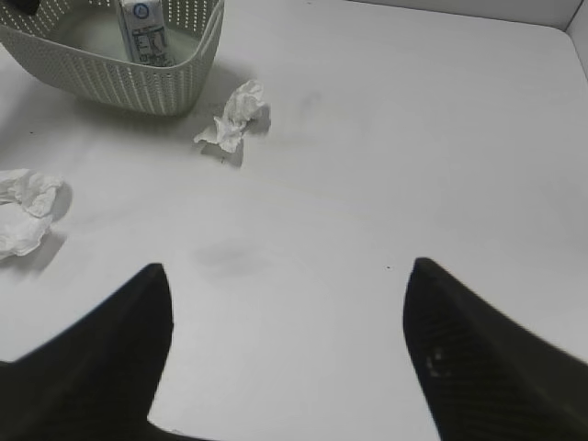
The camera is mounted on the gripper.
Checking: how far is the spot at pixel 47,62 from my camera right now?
Close to 0.41 m.
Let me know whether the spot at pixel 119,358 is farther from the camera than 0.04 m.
Yes.
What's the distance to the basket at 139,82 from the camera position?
Approximately 0.41 m.
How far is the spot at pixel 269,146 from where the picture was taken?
Roughly 0.45 m from the viewpoint.
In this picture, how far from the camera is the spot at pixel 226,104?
The depth is 0.46 m.
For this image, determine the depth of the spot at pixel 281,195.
That's 0.41 m.
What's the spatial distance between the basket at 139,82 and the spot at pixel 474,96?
It's about 0.36 m.
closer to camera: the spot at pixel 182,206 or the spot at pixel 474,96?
The spot at pixel 182,206.
